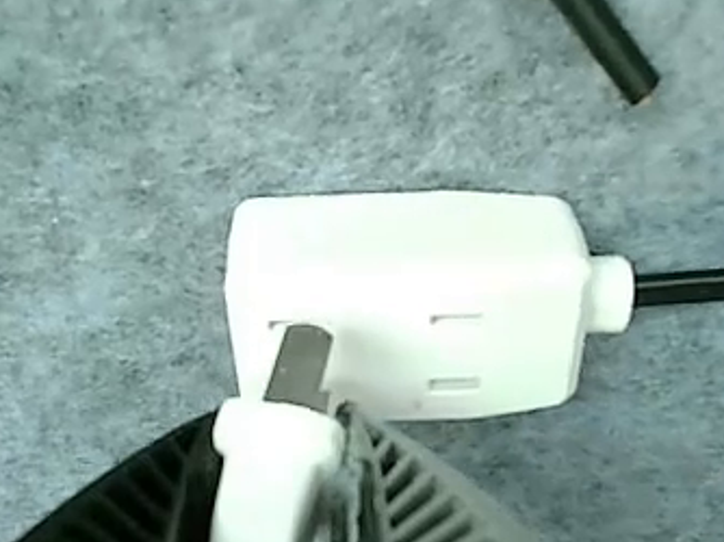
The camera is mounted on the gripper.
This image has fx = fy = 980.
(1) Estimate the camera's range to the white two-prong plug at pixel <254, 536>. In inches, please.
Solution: It's roughly 4.5 in from the lens.
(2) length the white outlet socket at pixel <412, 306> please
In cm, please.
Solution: Probably 5.7 cm.
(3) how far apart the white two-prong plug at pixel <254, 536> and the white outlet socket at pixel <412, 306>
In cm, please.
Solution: 3.8 cm
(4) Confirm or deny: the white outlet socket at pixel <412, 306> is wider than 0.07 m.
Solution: nope
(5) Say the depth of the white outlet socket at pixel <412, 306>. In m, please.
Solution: Estimated at 0.132 m.
